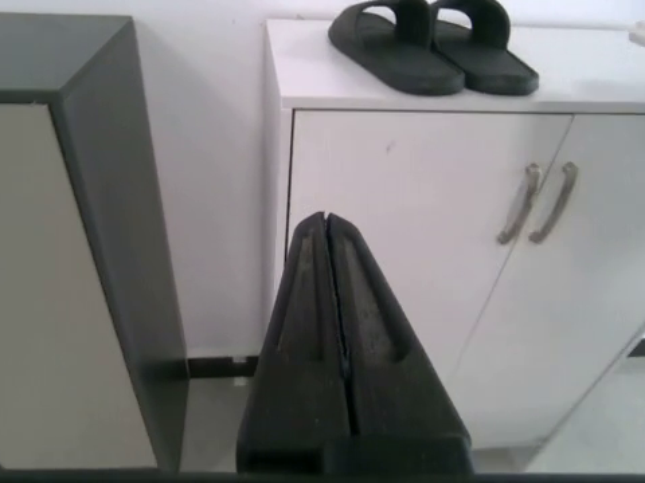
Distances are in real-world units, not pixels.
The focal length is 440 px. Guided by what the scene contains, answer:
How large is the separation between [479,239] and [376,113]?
0.695 ft

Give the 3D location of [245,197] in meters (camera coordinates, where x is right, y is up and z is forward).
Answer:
(-0.136, 0.076, 0.763)

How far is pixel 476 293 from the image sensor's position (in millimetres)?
594

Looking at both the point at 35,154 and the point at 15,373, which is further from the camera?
the point at 15,373

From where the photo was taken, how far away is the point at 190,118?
656 mm

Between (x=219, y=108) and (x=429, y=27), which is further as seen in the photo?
(x=219, y=108)

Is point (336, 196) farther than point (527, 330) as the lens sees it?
No

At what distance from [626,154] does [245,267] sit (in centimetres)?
62.9

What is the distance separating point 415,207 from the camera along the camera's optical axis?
488 mm

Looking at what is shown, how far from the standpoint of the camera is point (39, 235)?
0.389 meters

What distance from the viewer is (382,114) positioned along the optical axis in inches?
16.33

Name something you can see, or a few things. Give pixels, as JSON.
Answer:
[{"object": "cabinets", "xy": [147, 309]}]

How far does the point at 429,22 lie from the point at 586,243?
1.066ft

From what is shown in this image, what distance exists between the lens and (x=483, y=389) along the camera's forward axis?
781 millimetres

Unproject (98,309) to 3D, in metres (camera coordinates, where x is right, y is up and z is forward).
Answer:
(-0.241, -0.073, 0.454)

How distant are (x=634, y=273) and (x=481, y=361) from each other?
0.244m

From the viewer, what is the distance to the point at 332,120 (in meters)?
0.411

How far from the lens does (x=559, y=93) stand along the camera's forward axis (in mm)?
443
